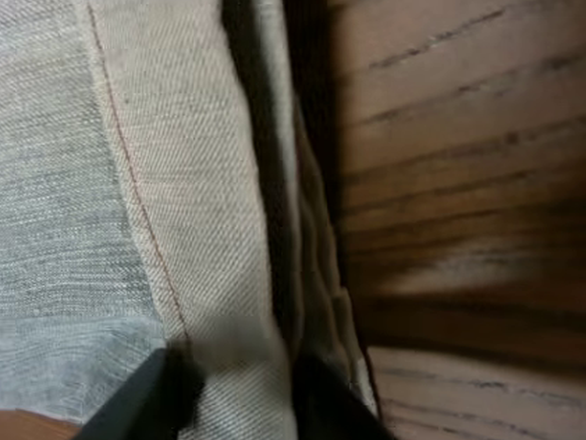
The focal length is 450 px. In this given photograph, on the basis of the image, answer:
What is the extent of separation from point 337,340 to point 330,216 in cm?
2.5

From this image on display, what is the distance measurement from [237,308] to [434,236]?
3.7 cm

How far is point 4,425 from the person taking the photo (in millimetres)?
284

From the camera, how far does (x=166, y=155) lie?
7.8 centimetres

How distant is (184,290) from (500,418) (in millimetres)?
65

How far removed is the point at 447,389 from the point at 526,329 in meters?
0.022

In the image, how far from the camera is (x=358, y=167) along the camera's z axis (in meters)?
0.082

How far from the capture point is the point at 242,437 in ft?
0.284

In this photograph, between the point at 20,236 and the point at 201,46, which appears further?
the point at 20,236

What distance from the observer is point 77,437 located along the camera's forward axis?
2.20 inches

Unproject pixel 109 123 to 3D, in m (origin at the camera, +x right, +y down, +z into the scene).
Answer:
(-0.034, -0.018, 0.080)

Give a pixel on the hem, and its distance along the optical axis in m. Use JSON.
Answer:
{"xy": [196, 198], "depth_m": 0.078}

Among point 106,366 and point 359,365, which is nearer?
point 359,365

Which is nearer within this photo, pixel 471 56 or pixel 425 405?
pixel 471 56

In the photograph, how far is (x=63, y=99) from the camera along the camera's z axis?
3.65 inches

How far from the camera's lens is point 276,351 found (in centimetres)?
8.1

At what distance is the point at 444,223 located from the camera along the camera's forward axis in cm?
8.0

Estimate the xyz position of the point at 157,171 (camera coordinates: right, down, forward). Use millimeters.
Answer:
(-25, -9, 80)
